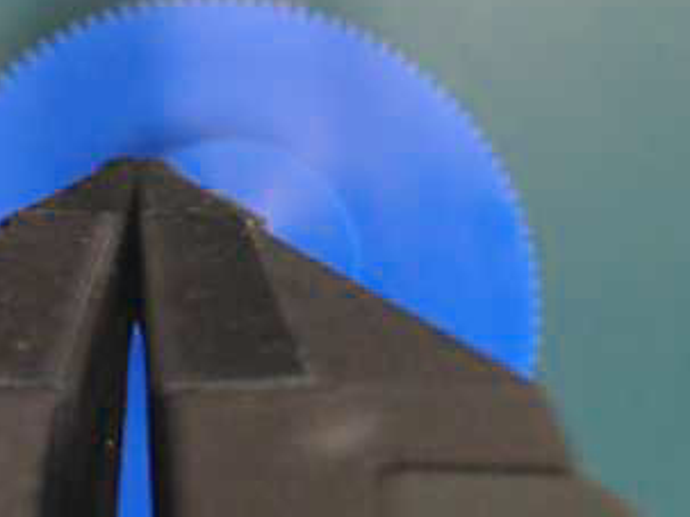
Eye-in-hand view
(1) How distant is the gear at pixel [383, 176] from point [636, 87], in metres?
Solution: roughly 0.078 metres
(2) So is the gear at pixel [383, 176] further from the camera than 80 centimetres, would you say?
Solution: no
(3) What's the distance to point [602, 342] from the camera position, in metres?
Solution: Its depth is about 0.370 metres.
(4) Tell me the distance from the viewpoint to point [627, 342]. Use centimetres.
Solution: It's roughly 37.2 centimetres from the lens.
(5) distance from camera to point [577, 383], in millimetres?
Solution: Estimated at 365 millimetres.
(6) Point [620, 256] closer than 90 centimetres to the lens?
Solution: yes
